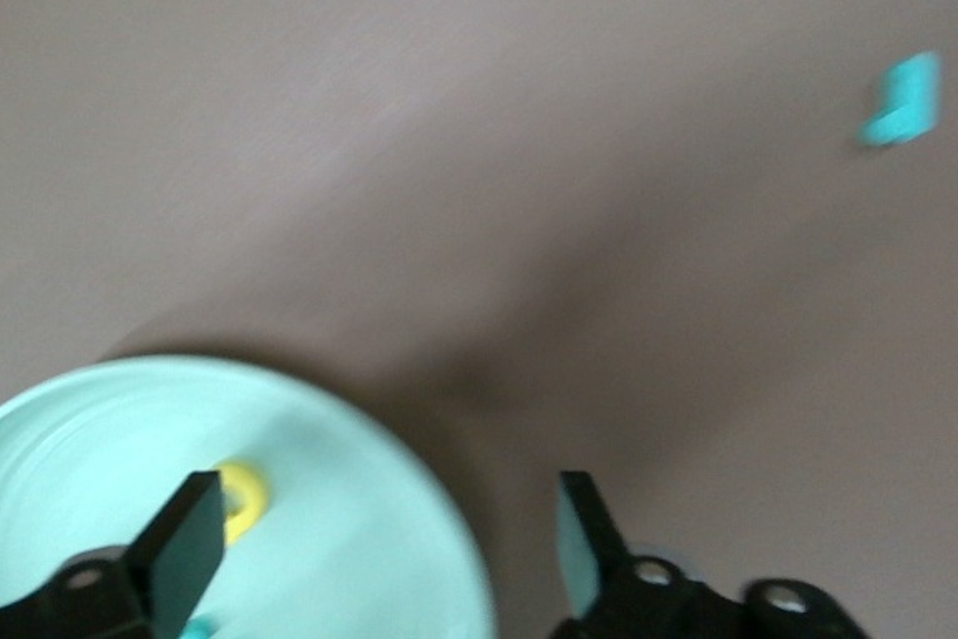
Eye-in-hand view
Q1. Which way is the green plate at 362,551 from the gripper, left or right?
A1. Left

